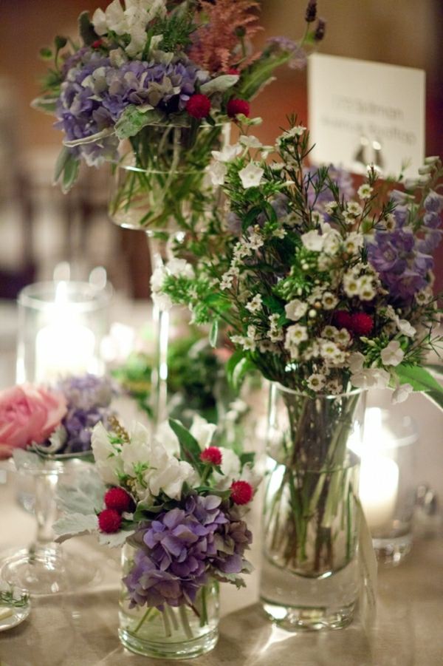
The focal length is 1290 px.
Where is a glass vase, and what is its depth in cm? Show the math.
Pixel: (164, 207)
Endpoints: (155, 426), (170, 125)
Span in pixels = sqrt((170 - 155)**2 + (426 - 125)**2) = 301 px
Actual span ~ 27.3 cm
Depth = focal length * actual span / span in pixels = 1290 * 27.3 / 301 = 117.0 cm
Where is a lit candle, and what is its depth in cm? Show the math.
Pixel: (378, 474)
Endpoints: (375, 407), (379, 528)
Span in pixels = sqrt((379 - 375)**2 + (528 - 407)**2) = 121 px
Actual span ~ 11.5 cm
Depth = focal length * actual span / span in pixels = 1290 * 11.5 / 121 = 122.6 cm
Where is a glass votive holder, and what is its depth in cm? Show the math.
Pixel: (389, 482)
Endpoints: (387, 409), (390, 565)
Span in pixels = sqrt((390 - 387)**2 + (565 - 409)**2) = 156 px
Actual span ~ 14.8 cm
Depth = focal length * actual span / span in pixels = 1290 * 14.8 / 156 = 122.4 cm
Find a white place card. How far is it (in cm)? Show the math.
Pixel: (365, 114)
Endpoints: (308, 74), (423, 154)
Span in pixels = sqrt((423 - 308)**2 + (154 - 74)**2) = 140 px
Actual span ~ 14.1 cm
Depth = focal length * actual span / span in pixels = 1290 * 14.1 / 140 = 129.9 cm
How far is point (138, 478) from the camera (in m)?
1.031
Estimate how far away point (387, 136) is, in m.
1.293
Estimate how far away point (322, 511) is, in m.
1.098
